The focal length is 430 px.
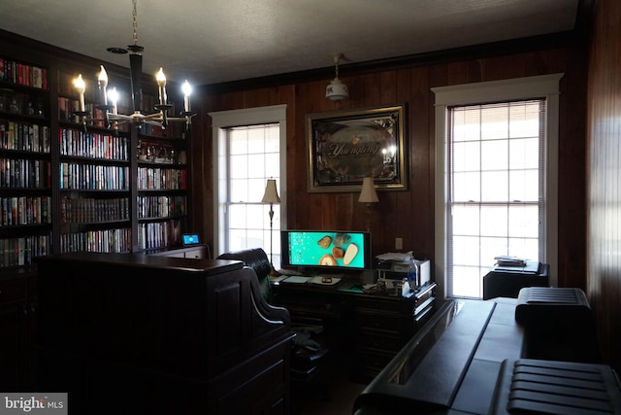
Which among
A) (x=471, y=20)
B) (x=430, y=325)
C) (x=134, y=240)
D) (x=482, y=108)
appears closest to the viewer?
(x=430, y=325)

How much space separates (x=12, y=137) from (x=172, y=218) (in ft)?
6.04

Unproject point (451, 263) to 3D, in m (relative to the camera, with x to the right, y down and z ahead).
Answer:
(1.25, 0.50, 3.80)

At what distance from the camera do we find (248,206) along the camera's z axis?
15.7 feet

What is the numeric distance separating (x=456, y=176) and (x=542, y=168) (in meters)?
0.67

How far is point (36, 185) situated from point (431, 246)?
11.2 ft

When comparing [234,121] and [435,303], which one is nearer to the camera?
[435,303]

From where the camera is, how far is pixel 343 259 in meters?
3.88

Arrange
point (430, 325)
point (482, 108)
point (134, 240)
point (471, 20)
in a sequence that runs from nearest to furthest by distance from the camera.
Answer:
1. point (430, 325)
2. point (471, 20)
3. point (482, 108)
4. point (134, 240)

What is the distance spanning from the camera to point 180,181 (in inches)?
196

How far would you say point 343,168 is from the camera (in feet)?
13.6

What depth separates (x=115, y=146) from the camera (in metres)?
4.24

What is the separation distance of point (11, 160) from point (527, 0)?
394 cm

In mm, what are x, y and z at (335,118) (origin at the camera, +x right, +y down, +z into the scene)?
(241, -870, 4168)

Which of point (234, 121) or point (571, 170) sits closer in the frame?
point (571, 170)

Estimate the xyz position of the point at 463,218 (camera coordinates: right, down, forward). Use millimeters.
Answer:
(1342, 94, 3756)

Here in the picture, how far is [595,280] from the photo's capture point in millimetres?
2279

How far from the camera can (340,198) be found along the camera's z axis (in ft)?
13.8

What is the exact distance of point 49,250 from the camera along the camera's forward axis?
367 centimetres

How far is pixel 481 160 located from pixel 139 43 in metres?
3.01

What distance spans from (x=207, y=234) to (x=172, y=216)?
0.44 m

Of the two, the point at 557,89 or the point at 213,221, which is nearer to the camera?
the point at 557,89

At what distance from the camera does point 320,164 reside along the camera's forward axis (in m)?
4.26
